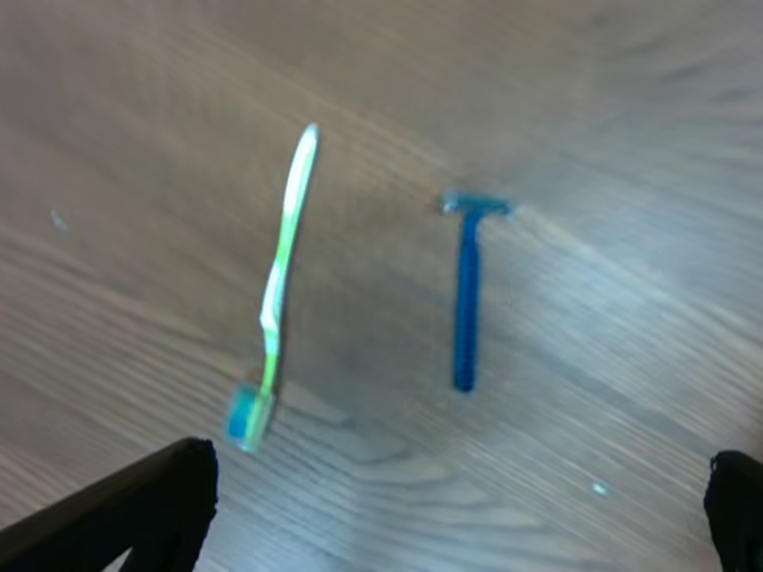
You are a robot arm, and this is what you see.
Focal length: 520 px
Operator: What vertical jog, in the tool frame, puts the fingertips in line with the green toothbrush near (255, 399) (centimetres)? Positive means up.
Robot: -12.2
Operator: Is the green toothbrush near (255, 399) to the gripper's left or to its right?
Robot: left
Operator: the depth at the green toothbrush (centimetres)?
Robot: 30.6
